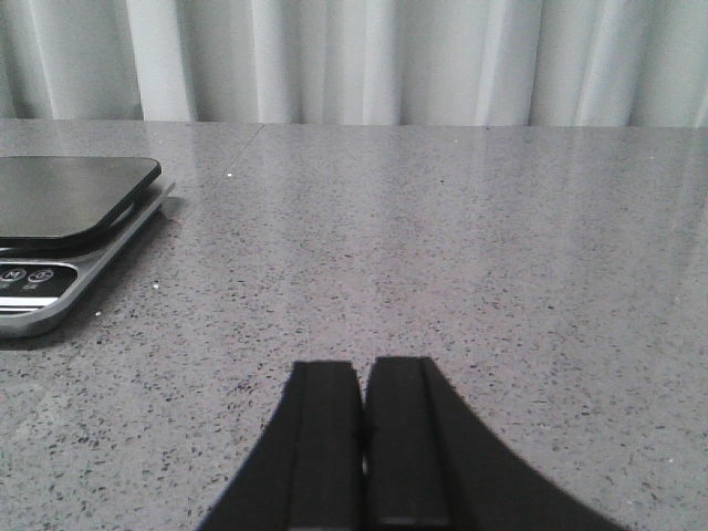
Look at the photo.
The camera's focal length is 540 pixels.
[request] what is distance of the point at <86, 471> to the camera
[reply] About 20.1 cm from the camera.
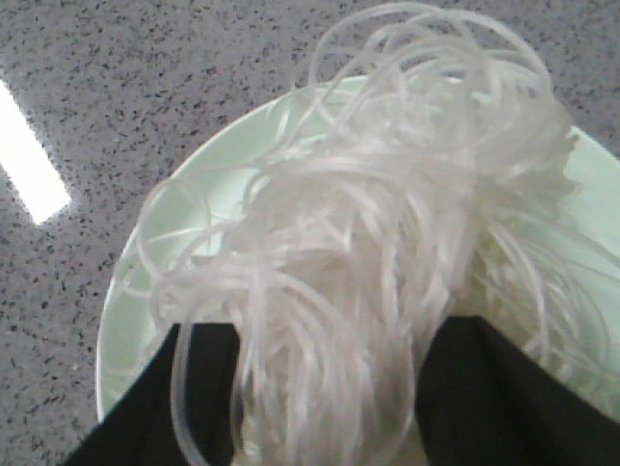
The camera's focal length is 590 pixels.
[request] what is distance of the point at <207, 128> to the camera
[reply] About 24.3 cm from the camera.
